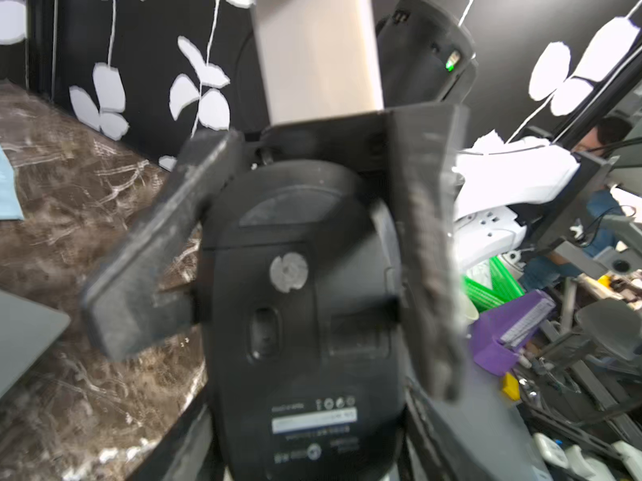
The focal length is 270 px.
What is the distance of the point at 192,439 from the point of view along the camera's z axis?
2.73 inches

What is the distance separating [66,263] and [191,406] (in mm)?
380

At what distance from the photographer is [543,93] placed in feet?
1.943

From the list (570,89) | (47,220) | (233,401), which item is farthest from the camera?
(570,89)

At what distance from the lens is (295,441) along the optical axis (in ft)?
0.243

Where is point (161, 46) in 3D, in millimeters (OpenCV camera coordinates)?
(-321, -365, 520)

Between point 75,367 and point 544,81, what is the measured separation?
0.898m

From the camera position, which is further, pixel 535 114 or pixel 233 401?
pixel 535 114

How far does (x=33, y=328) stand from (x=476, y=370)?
78.3 centimetres

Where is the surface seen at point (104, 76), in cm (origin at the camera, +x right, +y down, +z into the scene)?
(-46.2, -32.8, 54.8)

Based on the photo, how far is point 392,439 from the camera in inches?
3.03

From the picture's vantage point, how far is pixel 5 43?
48.1 cm

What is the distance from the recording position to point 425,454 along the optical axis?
0.231ft

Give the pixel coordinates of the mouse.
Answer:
(299,317)

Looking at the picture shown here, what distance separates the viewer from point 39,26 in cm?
50.3

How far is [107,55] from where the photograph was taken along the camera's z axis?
1.739 ft

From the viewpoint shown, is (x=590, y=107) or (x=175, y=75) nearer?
(x=175, y=75)

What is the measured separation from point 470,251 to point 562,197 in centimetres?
10.6
